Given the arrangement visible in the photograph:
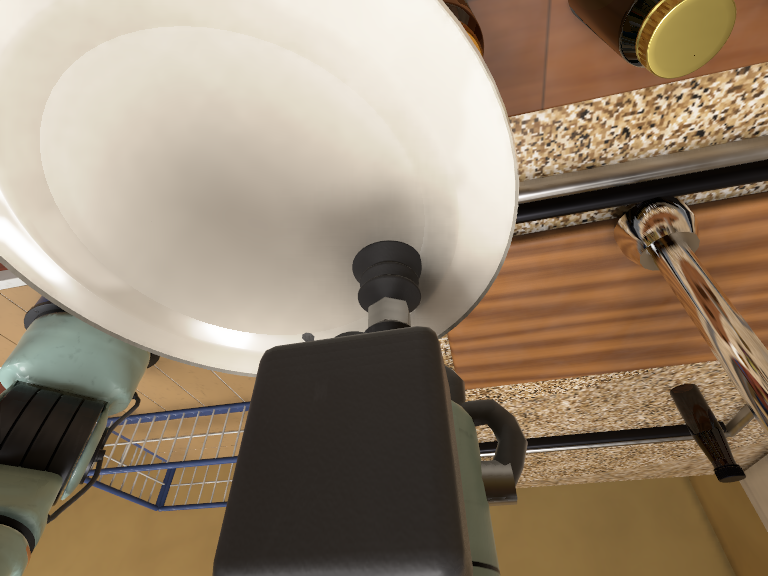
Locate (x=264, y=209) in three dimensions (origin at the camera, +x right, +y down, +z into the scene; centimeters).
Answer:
(-3.5, -2.3, 11.9)

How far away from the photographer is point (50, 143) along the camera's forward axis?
104 millimetres

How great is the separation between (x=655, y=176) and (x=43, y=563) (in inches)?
128.34

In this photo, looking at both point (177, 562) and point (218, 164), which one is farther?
point (177, 562)

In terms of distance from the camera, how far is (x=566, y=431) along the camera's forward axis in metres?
1.012

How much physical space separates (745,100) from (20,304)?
3.050 ft

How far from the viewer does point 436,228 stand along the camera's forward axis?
0.120 metres

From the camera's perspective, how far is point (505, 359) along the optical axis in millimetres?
718

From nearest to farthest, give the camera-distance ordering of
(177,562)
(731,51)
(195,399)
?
1. (731,51)
2. (195,399)
3. (177,562)

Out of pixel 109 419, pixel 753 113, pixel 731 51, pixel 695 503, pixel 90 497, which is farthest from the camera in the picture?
pixel 90 497

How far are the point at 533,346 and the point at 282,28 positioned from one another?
0.683m

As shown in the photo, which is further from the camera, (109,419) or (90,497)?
(90,497)

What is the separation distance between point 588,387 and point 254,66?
0.917 m

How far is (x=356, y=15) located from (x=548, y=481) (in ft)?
4.961

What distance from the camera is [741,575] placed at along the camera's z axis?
154.9cm

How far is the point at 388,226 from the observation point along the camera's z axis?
0.403 ft

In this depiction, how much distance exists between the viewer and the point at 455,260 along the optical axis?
0.126 m

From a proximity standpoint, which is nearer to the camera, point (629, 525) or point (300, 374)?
point (300, 374)

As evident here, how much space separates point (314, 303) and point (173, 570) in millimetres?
2603

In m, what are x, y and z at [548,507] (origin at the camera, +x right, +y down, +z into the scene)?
(0.765, 1.021, 1.873)

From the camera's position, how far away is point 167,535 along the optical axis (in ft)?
7.136

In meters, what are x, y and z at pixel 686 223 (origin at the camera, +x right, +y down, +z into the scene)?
(0.327, -0.070, 0.435)

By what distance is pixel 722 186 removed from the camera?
1.471 feet
